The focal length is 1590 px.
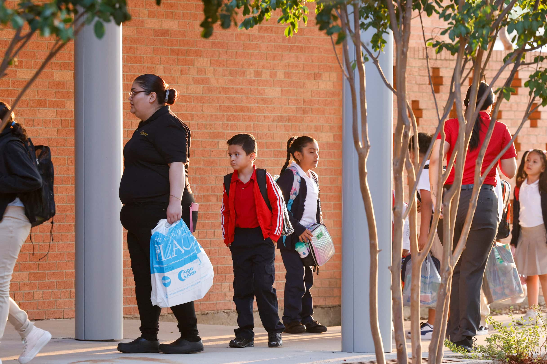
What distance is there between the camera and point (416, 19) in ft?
63.7

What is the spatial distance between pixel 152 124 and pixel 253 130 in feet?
21.0

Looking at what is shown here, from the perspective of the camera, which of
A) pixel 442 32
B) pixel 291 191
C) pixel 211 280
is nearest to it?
pixel 442 32

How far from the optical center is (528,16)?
8.05 m

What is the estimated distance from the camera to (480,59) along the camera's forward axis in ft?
27.0

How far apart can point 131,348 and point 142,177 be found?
4.04ft

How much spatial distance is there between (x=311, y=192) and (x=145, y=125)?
355 centimetres

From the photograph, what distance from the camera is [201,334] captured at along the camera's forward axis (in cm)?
1381

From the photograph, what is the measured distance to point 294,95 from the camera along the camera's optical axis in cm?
1774

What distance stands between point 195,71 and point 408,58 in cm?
306

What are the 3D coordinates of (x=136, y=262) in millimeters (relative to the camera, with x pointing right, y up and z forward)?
(-959, -561, 11149)

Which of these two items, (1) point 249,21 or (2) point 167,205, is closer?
(1) point 249,21

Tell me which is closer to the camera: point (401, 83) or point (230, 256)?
point (401, 83)

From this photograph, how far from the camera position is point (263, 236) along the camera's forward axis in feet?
39.3

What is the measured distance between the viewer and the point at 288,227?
12495 millimetres

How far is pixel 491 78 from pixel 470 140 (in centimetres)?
820

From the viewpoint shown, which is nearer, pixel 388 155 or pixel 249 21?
pixel 249 21

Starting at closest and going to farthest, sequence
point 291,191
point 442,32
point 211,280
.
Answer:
point 442,32
point 211,280
point 291,191

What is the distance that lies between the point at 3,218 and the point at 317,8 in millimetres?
2357

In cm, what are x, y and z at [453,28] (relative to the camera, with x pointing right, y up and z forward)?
(86, 74, 764)

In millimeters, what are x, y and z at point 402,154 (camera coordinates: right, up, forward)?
(627, 133, 7768)

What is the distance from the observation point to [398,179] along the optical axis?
776 cm

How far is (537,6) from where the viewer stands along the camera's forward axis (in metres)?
8.71
